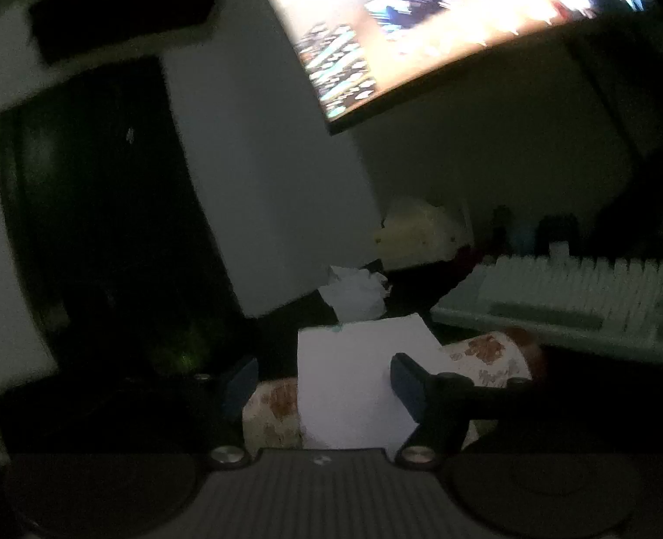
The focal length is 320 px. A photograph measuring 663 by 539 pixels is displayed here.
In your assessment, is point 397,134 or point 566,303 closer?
point 566,303

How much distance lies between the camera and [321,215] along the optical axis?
3.403 feet

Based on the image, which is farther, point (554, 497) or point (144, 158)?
point (144, 158)

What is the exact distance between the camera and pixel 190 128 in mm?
1209

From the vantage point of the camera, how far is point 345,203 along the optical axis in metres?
0.920

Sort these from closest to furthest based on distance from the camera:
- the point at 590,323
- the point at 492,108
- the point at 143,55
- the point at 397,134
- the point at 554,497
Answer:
1. the point at 554,497
2. the point at 590,323
3. the point at 492,108
4. the point at 397,134
5. the point at 143,55

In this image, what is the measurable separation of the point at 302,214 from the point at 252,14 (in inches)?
30.85

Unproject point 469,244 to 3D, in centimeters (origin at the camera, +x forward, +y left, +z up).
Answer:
(48.5, -22.0, 4.2)

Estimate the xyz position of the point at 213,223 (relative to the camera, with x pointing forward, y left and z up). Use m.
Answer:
(1.301, 0.496, 0.199)

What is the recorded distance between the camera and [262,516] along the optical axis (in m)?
0.041

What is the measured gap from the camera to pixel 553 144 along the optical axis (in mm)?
395

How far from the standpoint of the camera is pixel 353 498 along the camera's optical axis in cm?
4.6

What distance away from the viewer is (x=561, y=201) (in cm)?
42.4

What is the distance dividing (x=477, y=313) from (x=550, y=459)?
0.936ft

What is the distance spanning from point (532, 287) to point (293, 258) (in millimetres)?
1054

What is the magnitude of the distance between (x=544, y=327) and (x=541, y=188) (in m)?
0.318

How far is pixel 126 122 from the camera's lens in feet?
3.662

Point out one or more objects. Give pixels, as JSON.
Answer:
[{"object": "pale paper cup", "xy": [486, 352]}]
